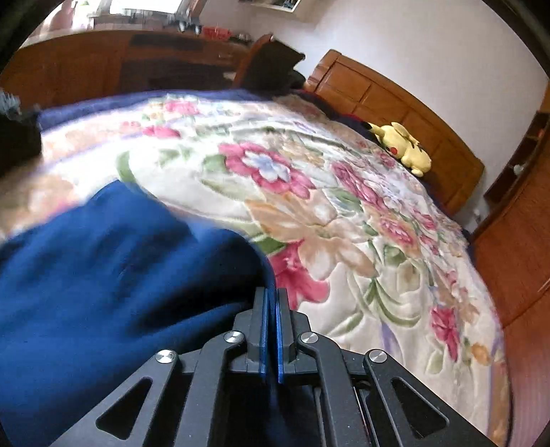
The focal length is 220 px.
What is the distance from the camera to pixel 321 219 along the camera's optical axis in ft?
1.47

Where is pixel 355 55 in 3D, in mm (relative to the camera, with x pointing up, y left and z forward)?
(1251, -599, 1224)

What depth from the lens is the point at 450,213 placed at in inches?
51.54

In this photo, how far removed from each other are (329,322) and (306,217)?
0.21 metres

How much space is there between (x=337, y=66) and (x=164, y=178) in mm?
1571

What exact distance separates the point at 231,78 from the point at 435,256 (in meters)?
1.63

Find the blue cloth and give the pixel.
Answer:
[113, 280]

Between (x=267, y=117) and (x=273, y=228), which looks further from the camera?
(x=267, y=117)

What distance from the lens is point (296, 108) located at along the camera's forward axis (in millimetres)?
1103

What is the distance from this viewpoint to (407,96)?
1179mm

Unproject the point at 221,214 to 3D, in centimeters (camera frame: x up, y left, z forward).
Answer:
(1.4, 8.0, 32.9)

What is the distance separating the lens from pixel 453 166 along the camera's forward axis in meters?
1.20

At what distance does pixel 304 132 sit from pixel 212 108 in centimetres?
37.5

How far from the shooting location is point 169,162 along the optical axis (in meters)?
0.36

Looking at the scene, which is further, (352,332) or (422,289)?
(422,289)

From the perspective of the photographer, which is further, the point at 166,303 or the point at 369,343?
the point at 369,343

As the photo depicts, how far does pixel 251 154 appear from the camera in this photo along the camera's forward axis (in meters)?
0.52

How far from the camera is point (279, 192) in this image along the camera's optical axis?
448 millimetres
